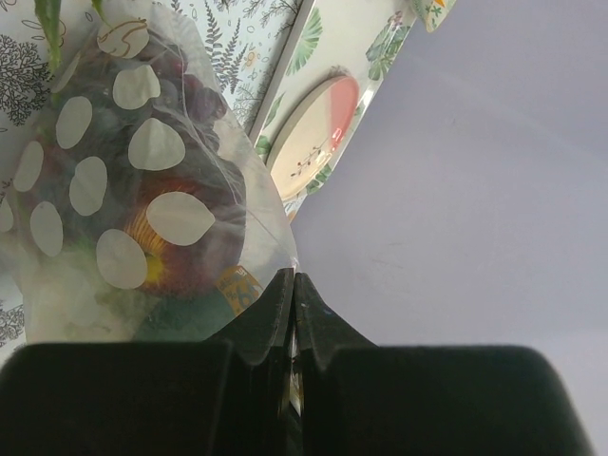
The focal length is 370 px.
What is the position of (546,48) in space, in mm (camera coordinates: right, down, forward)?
(401, -292, 589)

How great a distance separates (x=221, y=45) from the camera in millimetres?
316

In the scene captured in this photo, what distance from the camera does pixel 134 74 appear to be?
7.61 inches

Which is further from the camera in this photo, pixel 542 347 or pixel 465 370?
pixel 542 347

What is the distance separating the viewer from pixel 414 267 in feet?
2.37

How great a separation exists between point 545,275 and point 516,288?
0.05 meters

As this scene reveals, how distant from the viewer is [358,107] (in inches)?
25.47

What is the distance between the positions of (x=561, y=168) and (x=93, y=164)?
0.68 metres

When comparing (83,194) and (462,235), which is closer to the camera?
(83,194)

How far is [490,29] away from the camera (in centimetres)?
61.7

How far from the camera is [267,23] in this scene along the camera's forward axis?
343 millimetres

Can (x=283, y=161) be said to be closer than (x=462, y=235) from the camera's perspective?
Yes

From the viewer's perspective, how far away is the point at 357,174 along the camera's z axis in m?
0.74

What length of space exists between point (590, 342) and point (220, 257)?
0.72m

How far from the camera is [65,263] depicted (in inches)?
7.32

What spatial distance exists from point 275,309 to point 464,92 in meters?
0.68

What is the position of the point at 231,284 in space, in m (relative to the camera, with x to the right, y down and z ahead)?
(-0.027, 0.022, 0.153)

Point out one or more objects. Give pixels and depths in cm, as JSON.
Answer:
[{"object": "zip-top bag", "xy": [152, 152], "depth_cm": 17.4}]
